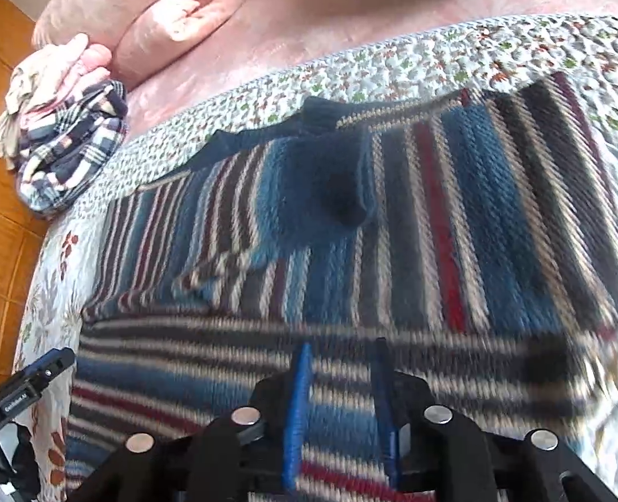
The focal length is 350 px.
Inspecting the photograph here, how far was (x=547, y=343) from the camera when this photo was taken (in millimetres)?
139

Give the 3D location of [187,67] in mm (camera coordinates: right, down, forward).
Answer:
(-251, -367, 610)

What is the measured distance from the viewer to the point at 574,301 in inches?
5.13

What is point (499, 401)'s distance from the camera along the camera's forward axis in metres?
0.145

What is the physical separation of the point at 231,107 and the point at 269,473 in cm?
43.0

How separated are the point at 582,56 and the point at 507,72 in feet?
0.248

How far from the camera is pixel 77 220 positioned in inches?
22.58

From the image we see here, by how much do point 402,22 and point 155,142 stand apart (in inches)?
15.61

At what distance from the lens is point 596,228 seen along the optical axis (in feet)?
0.445

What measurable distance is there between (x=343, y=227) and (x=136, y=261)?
10.06 inches

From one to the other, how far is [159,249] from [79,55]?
63.0cm

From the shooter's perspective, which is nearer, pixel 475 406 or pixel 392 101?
pixel 475 406

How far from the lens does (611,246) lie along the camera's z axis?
0.130 meters

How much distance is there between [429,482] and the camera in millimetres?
62

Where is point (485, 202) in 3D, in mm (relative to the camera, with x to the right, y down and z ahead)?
(99, -28, 179)

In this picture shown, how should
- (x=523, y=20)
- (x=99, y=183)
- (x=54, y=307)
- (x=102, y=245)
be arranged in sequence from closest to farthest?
(x=523, y=20) < (x=102, y=245) < (x=54, y=307) < (x=99, y=183)

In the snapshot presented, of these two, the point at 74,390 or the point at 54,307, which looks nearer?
the point at 74,390

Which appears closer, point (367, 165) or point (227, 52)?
point (367, 165)

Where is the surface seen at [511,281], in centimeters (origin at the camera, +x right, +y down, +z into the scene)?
(10.2, 1.5, 15.6)

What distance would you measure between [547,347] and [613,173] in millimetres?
126

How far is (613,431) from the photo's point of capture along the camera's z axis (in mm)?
110

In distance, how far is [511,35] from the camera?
24.2 centimetres

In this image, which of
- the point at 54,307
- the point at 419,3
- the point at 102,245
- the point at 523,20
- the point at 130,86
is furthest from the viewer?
the point at 130,86
